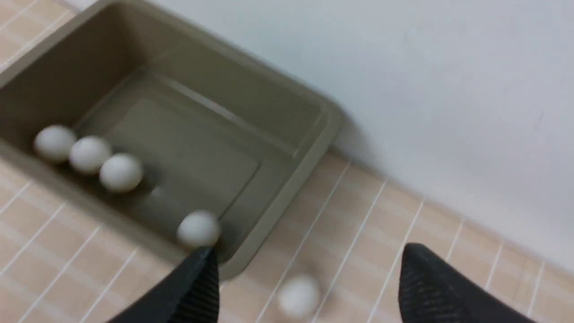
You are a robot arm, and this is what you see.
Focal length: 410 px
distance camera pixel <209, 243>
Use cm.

39.9

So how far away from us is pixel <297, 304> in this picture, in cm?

36.8

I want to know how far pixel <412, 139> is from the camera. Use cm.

38.3

